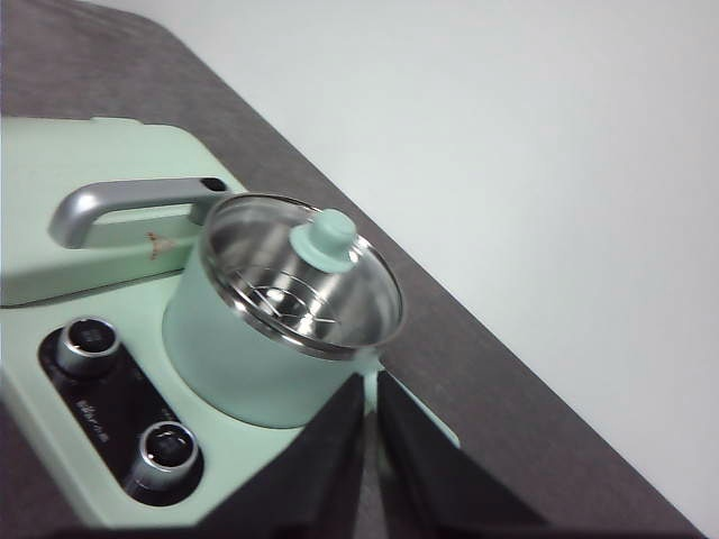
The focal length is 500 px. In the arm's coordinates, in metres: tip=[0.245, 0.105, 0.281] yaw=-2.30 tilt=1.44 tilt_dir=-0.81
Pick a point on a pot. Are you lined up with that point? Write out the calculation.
Pot: at (247, 355)
Where the gripper would land if it went straight down: below the picture
Offset right in the picture ≈ -0.007 m
Offset up in the picture ≈ 0.158 m
Picture right, in the arm's axes = (cos(yaw), sin(yaw)) = (cos(-2.30), sin(-2.30)) = (-0.666, -0.746)
Picture up, in the arm's axes = (-sin(yaw), cos(yaw)) = (0.746, -0.666)
Move = offset right × picture right + offset up × picture up = -0.007 × (-0.666, -0.746) + 0.158 × (0.746, -0.666) = (0.123, -0.100) m
Goal = tip + move = (0.245, 0.105) + (0.123, -0.100) = (0.368, 0.005) m
Length of the move = √(0.123² + (-0.100)²) = 0.159 m
Lined up (within 0.02 m)? 0.159 ≥ 0.02, so no
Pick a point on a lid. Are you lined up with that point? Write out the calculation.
Lid: at (305, 281)
Where the gripper would land if it went straight down: below the picture
Offset right in the picture ≈ 0.020 m
Offset up in the picture ≈ 0.269 m
Picture right, in the arm's axes = (cos(yaw), sin(yaw)) = (cos(-2.30), sin(-2.30)) = (-0.666, -0.746)
Picture up, in the arm's axes = (-sin(yaw), cos(yaw)) = (0.746, -0.666)
Move = offset right × picture right + offset up × picture up = 0.020 × (-0.666, -0.746) + 0.269 × (0.746, -0.666) = (0.187, -0.194) m
Goal = tip + move = (0.245, 0.105) + (0.187, -0.194) = (0.432, -0.089) m
Length of the move = √(0.187² + (-0.194)²) = 0.269 m
Lined up (within 0.02 m)? 0.269 ≥ 0.02, so no
